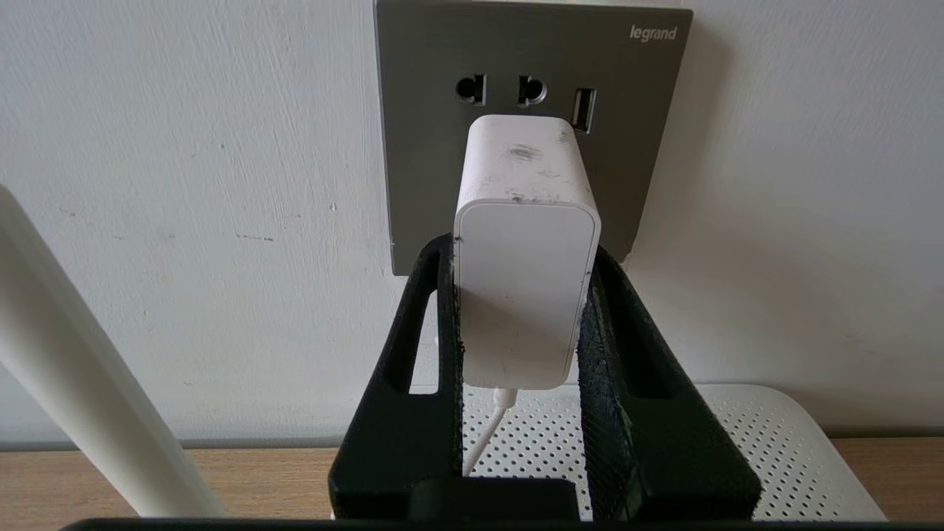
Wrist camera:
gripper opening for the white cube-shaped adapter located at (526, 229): 3.1 centimetres
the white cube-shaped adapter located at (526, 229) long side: 7.6 centimetres
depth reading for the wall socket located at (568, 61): 13.8 centimetres
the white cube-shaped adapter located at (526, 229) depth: 10.1 centimetres
